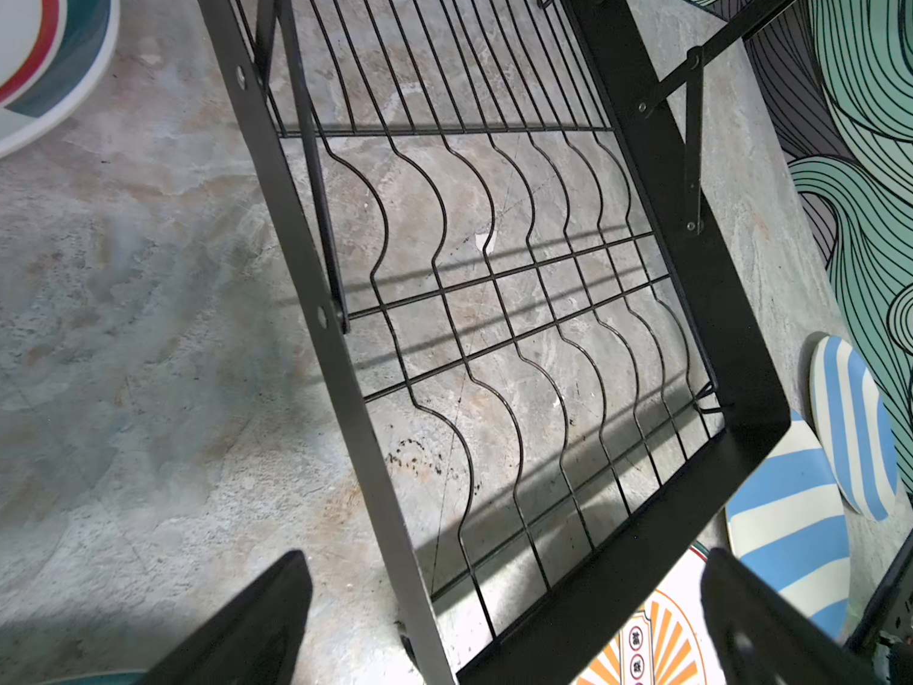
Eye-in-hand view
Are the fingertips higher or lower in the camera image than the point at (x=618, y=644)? higher
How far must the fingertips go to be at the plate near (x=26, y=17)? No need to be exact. 0.27 metres
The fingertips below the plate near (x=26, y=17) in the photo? yes
